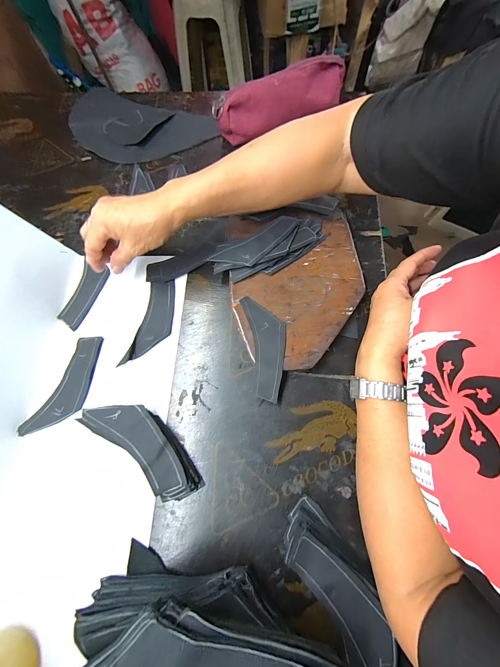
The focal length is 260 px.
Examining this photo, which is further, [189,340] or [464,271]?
[189,340]

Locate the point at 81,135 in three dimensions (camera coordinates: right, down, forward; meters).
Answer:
(-0.313, -0.368, 0.484)

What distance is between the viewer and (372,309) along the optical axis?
0.30 meters

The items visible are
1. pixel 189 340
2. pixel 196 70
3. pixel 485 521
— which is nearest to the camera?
pixel 485 521

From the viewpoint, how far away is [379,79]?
1.36 metres

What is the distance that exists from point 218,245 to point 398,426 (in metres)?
0.31

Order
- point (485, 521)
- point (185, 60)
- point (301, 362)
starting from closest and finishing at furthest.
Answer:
1. point (485, 521)
2. point (301, 362)
3. point (185, 60)

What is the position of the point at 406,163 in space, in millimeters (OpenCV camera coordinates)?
(134, -146, 223)

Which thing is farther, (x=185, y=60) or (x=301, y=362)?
(x=185, y=60)

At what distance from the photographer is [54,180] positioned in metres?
0.45

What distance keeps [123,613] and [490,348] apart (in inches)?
14.12

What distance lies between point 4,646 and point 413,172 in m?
0.54

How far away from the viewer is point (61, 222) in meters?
0.42

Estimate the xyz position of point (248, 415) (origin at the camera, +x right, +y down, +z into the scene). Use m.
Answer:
(-0.002, 0.098, 0.313)

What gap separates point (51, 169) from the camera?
464mm

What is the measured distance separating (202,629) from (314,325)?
28.7 centimetres

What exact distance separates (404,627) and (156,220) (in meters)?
0.41

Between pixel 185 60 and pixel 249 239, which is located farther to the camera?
pixel 185 60

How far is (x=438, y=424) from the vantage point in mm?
196

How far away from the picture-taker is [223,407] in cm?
31.8

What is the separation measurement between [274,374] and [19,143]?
0.64m

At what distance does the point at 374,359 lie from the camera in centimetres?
27.5

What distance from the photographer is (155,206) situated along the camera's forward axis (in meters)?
0.28
